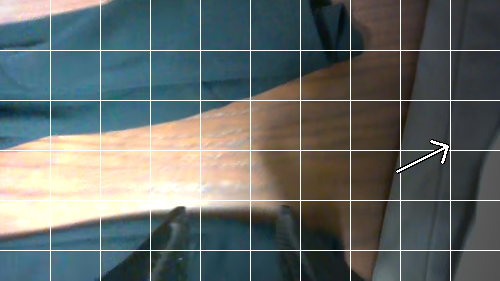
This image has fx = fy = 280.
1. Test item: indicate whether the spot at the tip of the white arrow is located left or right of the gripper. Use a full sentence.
Aligning the TCP with the spot at the tip of the white arrow requires a shift to the right.
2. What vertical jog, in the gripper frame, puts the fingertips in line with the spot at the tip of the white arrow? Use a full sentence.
In the gripper's frame, the spot at the tip of the white arrow sits relative to its pointing line, up or down, at 0.016 metres up.
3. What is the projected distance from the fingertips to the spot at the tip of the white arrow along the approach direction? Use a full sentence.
Along the gripper's pointing direction, the spot at the tip of the white arrow lies ahead of the fingertips by 0.030 metres.
